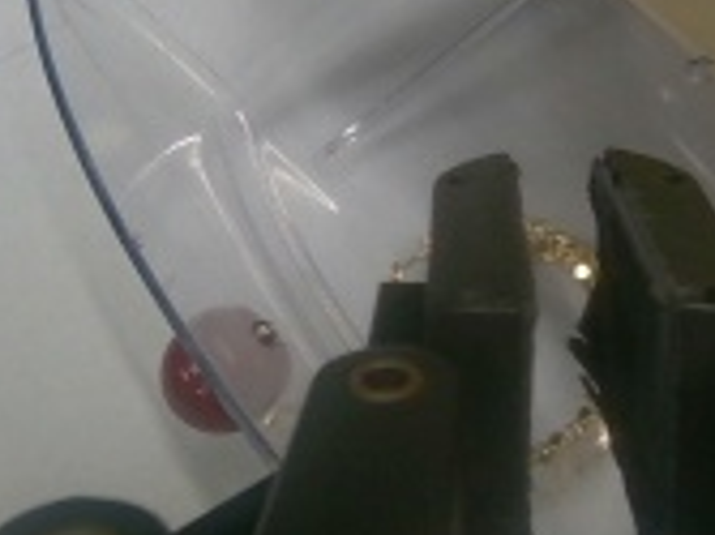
Estimate the camera's range to the spot at (314, 57). Give it in cm. A rough figure will do.

The distance from the camera to the spot at (314, 57) is 20 cm.

Estimate the camera's range to the spot at (280, 79). Give it in cm. A rough figure will do.

The distance from the camera to the spot at (280, 79) is 19 cm.

Estimate the camera's range to the spot at (704, 139). Give it in cm. A rough figure will do.

The distance from the camera to the spot at (704, 139) is 17 cm.

